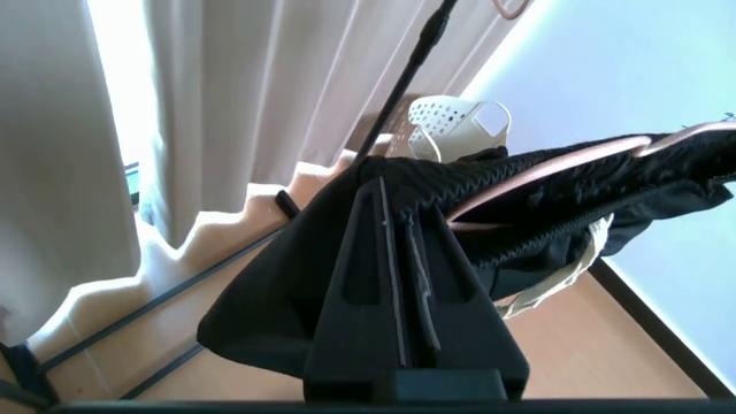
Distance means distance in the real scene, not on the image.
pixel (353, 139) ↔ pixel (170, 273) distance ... 2.4 ft
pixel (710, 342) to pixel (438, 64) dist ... 4.8 ft
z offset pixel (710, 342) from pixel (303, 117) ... 1.4 ft
